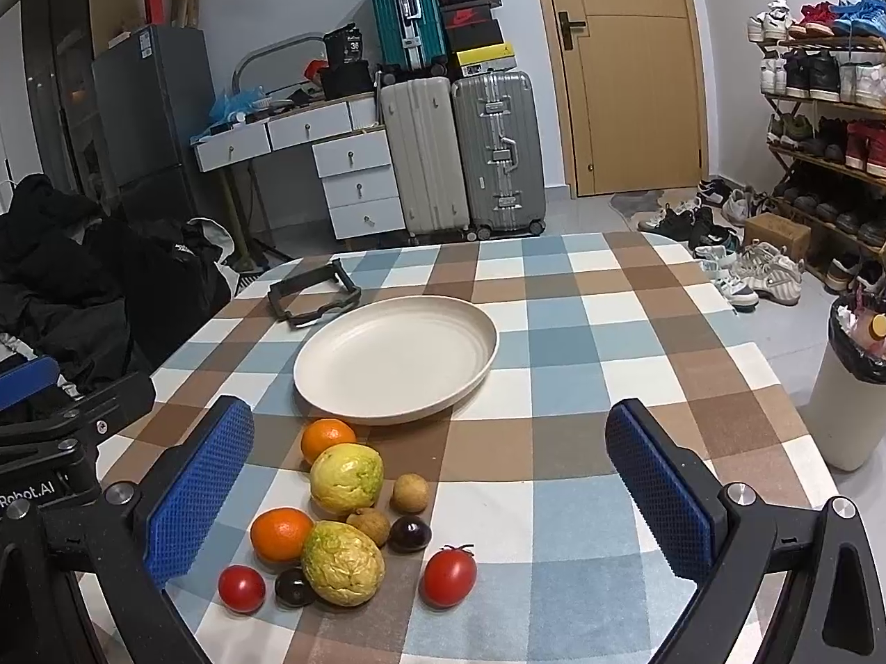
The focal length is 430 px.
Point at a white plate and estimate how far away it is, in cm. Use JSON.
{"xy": [400, 358], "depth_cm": 44.5}
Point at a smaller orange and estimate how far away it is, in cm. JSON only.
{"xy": [279, 530], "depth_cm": 22.3}
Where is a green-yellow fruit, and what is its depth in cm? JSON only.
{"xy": [341, 562], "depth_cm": 19.5}
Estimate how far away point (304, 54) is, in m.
2.129
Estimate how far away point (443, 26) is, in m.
1.773
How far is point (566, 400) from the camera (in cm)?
34.7
